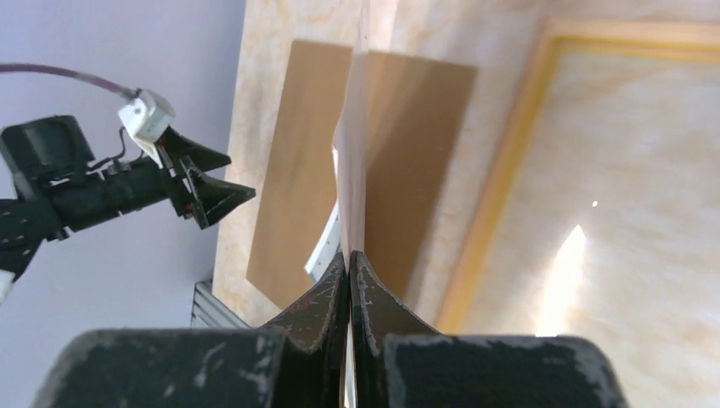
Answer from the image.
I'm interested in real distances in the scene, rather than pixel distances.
Pixel 565,97 lies at a distance from pixel 162,214 of about 26.4 inches.
The vector from pixel 227,388 to pixel 517,36 has a length of 15.6 inches.
Measured from the camera, pixel 517,36 is 13.6 inches away.
Pixel 565,97 is at a depth of 12.7 inches.
Pixel 227,388 is at a depth of 1.2 inches.
